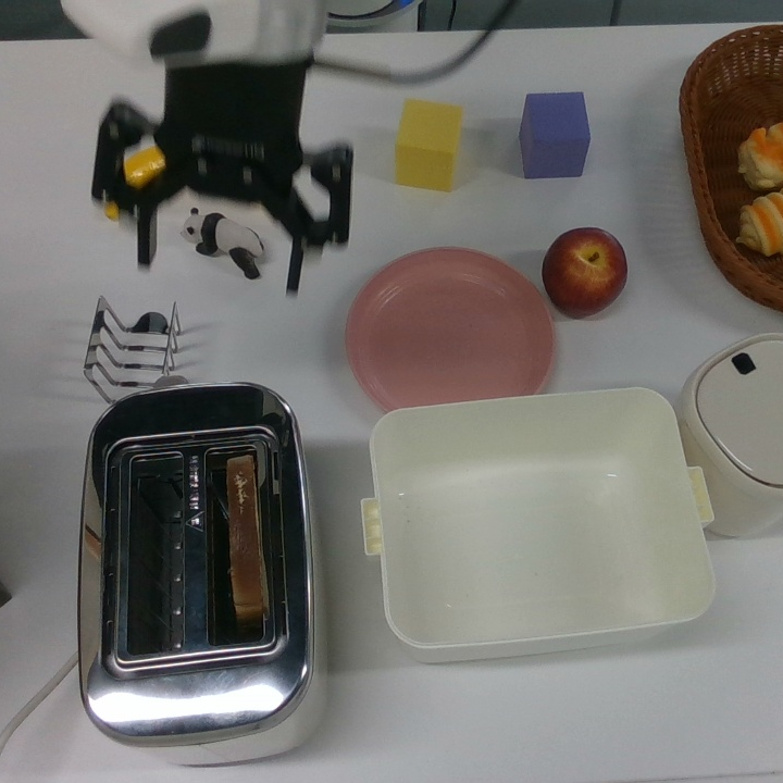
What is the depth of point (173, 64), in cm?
50.3
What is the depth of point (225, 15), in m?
0.453
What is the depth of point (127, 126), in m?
0.541
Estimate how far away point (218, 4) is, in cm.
44.8
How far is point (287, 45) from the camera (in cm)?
48.1
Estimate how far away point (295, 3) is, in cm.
46.8
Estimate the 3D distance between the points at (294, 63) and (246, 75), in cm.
2.8
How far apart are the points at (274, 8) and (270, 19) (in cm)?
0.6
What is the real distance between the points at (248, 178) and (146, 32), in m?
0.125
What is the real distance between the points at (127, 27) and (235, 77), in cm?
7.1
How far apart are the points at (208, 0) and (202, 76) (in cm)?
5.3
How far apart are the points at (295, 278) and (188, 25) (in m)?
0.192
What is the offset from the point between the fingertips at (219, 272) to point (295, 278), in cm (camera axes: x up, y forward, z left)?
-0.5, -1.1, -5.0
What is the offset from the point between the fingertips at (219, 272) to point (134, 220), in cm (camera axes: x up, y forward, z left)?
2.7, -3.4, 4.4
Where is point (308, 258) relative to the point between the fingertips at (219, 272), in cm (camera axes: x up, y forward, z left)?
0.7, -1.7, -5.9
